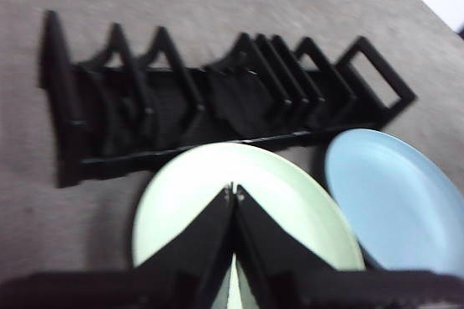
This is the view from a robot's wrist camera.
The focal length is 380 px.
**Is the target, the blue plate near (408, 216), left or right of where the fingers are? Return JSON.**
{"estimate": "right"}

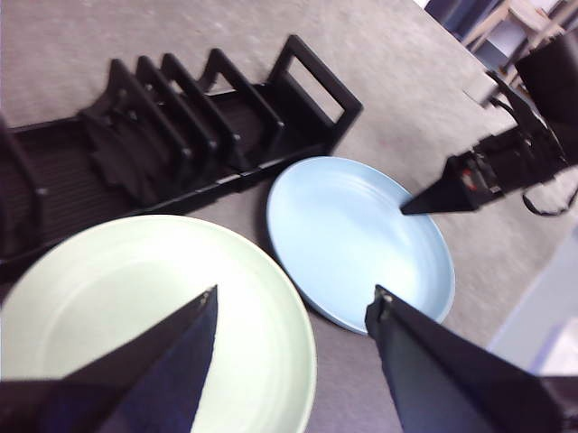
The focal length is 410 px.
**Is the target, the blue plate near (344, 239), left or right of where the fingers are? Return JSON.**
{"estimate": "right"}

